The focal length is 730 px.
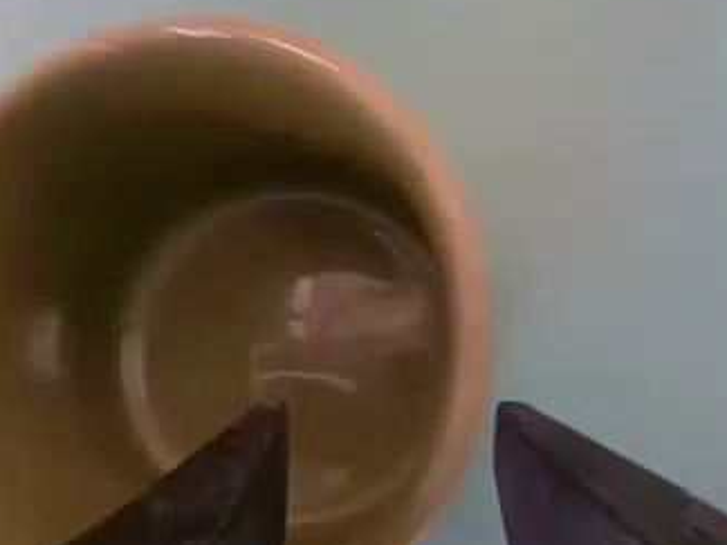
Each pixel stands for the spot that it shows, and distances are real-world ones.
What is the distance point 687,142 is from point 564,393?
0.068 m

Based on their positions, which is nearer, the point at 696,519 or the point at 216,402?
the point at 696,519

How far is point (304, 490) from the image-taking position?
16.3 centimetres

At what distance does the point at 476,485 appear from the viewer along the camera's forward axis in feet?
0.574

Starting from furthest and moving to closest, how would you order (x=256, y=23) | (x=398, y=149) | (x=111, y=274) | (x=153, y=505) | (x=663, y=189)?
1. (x=256, y=23)
2. (x=663, y=189)
3. (x=111, y=274)
4. (x=398, y=149)
5. (x=153, y=505)

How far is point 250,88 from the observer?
11.8cm

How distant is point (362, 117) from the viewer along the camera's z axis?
109mm

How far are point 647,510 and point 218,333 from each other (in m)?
0.115

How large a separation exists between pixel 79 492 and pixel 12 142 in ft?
0.215

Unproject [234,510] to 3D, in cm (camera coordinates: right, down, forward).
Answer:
(-1.2, 2.3, 6.8)

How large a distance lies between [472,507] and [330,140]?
3.75 inches

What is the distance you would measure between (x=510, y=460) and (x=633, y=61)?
0.127 meters

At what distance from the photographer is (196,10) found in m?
0.204

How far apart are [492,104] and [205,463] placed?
136 millimetres

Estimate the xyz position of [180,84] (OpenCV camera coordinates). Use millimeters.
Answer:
(-29, -30, 117)

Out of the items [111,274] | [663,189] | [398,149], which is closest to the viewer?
[398,149]

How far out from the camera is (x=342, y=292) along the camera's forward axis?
168mm

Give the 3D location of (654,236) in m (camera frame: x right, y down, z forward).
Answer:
(0.070, -0.008, 0.179)

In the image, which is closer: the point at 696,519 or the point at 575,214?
the point at 696,519

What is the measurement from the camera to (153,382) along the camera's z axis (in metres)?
0.165

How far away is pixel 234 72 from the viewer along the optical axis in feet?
0.370

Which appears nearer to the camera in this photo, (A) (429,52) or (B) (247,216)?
(B) (247,216)

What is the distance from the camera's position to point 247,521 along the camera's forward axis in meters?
0.072
